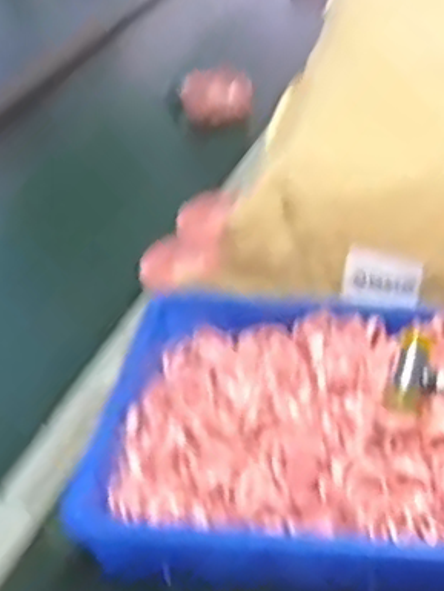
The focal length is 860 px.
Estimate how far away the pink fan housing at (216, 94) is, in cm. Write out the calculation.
Endpoints: (178, 98), (253, 98)
Real size ≈ 9.9 cm
Size in pixels = 253 - 178 = 75 px
Distance = focal length × real size / size in pixels = 860 × 9.9 / 75 = 113.5 cm
